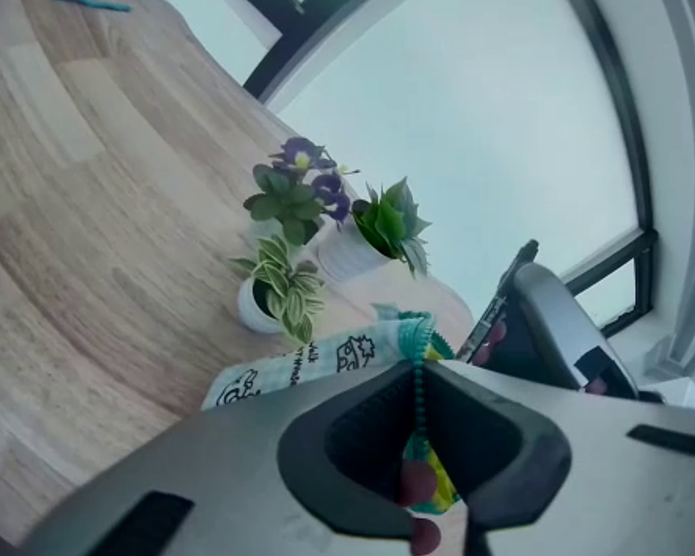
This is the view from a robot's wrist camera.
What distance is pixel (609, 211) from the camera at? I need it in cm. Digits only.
67.6
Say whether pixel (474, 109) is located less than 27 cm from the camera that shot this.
nope
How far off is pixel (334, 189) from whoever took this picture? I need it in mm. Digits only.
228
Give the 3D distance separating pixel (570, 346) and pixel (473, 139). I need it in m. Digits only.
0.879
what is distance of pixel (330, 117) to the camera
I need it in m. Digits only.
0.753
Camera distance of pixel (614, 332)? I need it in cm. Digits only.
111.8
